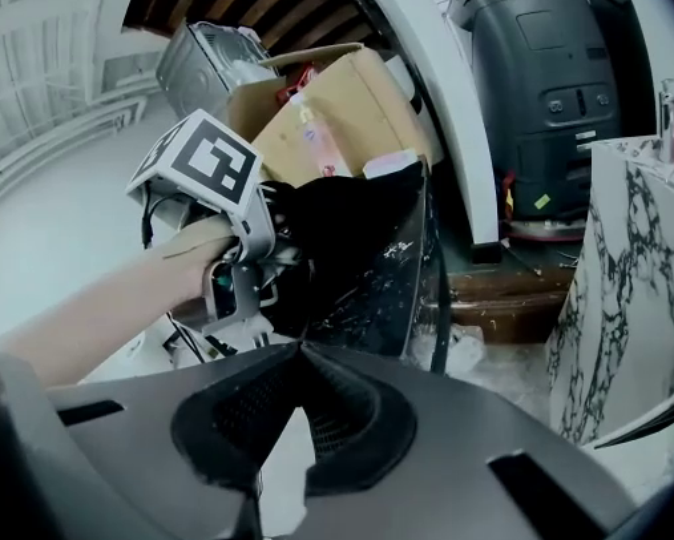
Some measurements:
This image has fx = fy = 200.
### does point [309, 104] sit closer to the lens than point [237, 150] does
No

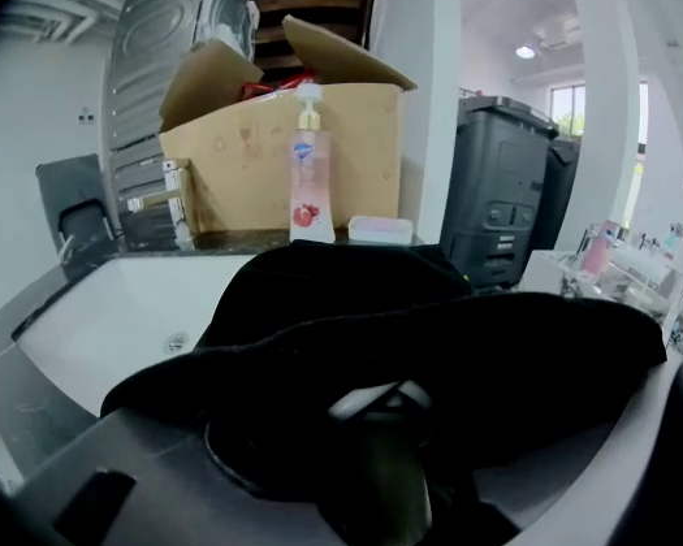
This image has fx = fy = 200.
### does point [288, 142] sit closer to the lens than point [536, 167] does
Yes

